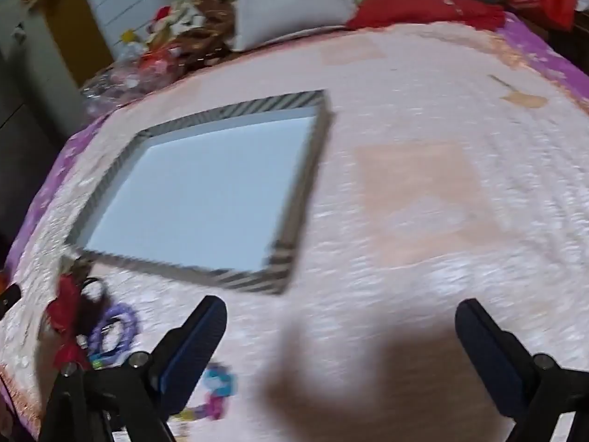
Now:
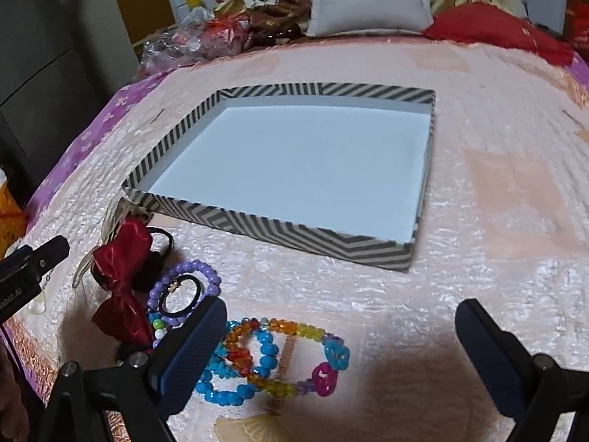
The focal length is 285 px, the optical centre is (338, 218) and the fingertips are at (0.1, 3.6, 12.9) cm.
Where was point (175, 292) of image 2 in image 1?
[109, 334]
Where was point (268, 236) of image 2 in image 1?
[168, 274]
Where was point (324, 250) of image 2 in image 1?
[207, 283]
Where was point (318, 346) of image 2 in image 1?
[206, 376]
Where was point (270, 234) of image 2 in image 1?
[165, 273]
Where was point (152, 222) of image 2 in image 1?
[92, 272]
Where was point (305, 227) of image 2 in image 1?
[179, 266]
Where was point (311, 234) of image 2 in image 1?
[187, 271]
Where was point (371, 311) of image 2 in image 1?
[250, 339]
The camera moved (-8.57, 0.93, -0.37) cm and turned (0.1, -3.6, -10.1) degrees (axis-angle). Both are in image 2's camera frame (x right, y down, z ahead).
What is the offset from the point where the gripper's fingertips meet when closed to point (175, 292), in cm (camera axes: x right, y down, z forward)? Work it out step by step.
Same point in image 1: (109, 334)
Lens distortion: too large to triangulate
Depth by eye ≈ 21.3 cm
Right of the camera ≈ -14.1 cm
Down from the camera ≈ 6.4 cm
Offset = (right, down, depth) - fingertips = (-14.1, 6.4, 21.3) - (0.1, 3.6, 12.9) = (-14.2, 2.8, 8.4) cm
Between the fingers? no
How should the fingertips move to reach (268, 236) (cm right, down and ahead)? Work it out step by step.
Same point in image 1: (168, 274)
Lens distortion: too large to triangulate
Depth by eye ≈ 22.0 cm
Right of the camera = (x - centre x) · depth / focal length = (268 - 338) · 22.0 / 285 = -5.4 cm
Down from the camera = (y - centre y) · depth / focal length = (236 - 218) · 22.0 / 285 = 1.4 cm
Offset = (right, down, depth) - fingertips = (-5.4, 1.4, 22.0) - (0.1, 3.6, 12.9) = (-5.5, -2.2, 9.1) cm
Between the fingers? no
